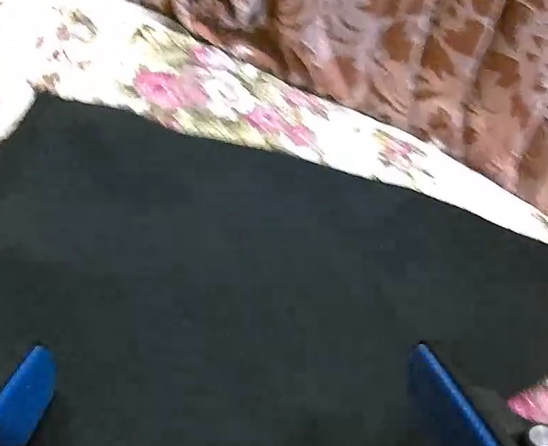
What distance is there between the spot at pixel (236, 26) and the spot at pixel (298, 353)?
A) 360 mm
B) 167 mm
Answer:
A) 360 mm
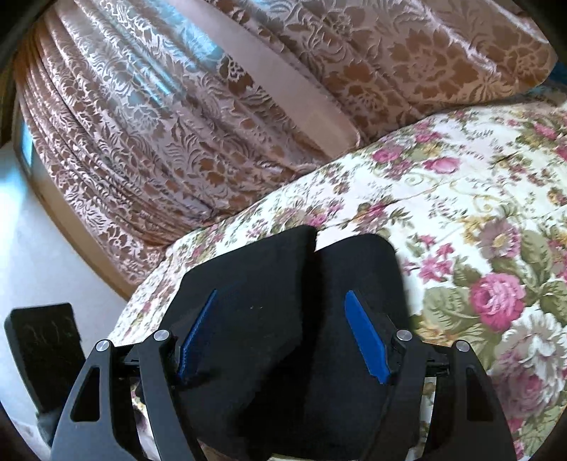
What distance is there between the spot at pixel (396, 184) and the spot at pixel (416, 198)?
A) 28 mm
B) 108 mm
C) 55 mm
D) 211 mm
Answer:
C) 55 mm
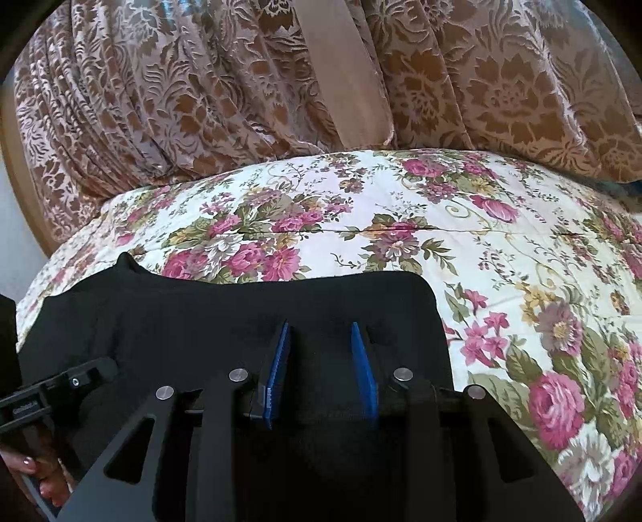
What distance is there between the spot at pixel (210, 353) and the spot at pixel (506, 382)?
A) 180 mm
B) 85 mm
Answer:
A) 180 mm
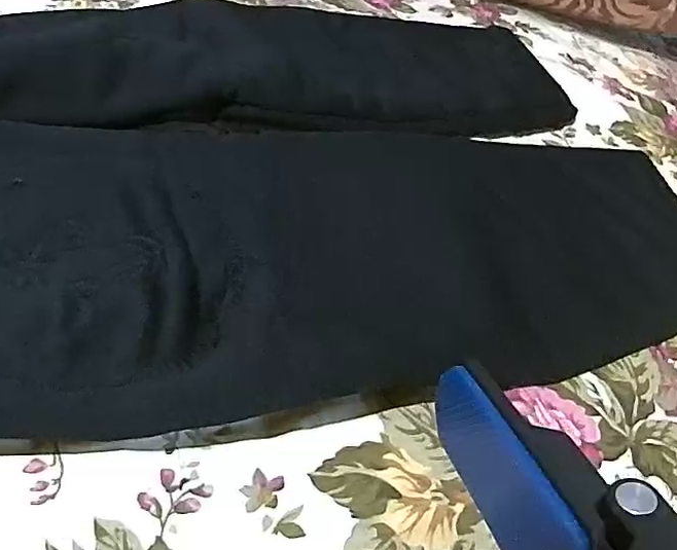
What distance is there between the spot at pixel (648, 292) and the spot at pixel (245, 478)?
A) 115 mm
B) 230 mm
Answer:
B) 230 mm
